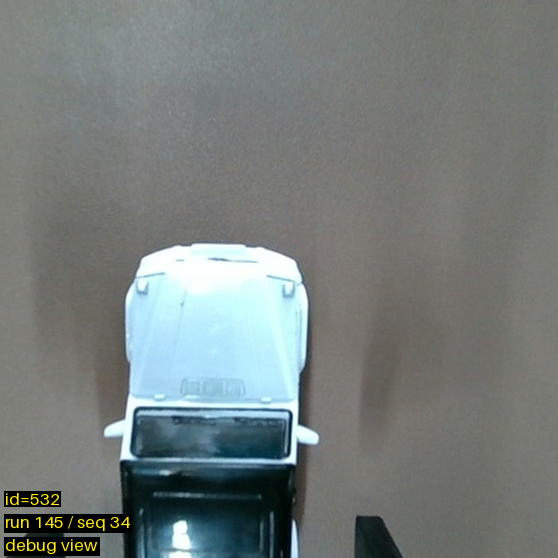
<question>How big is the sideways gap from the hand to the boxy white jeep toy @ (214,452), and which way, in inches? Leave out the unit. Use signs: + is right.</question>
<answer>0.1</answer>
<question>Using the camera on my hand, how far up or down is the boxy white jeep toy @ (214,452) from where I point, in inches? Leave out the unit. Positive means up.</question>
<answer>1.4</answer>
